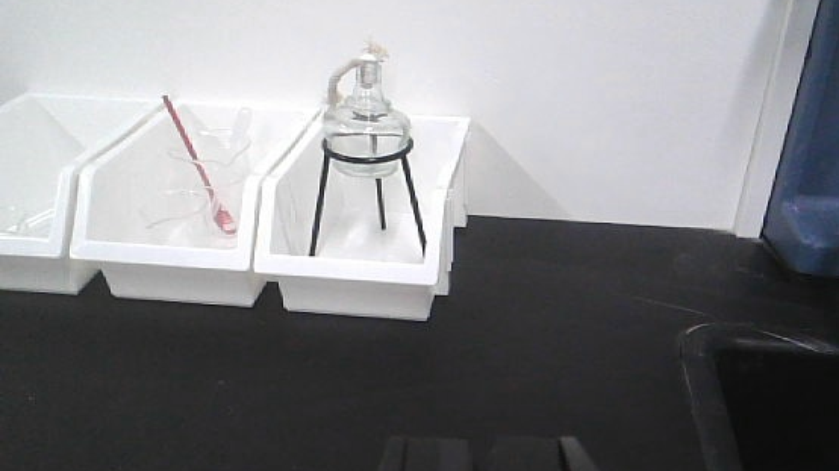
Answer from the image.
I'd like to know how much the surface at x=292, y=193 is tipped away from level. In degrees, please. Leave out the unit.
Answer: 83
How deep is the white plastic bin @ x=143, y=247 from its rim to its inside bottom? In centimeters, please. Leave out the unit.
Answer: 10.3
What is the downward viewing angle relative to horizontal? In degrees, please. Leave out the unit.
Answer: 29
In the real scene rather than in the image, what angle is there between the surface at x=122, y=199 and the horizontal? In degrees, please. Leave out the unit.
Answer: 78
